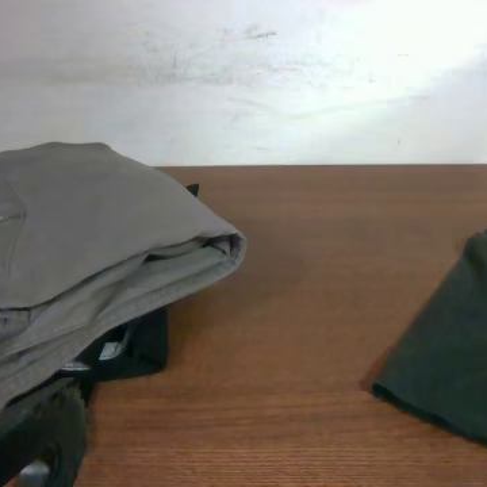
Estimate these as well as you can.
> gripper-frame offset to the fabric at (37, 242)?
0.184 meters to the left, 0.061 meters down and 0.203 meters forward
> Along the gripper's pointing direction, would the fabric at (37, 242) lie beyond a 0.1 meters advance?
Yes
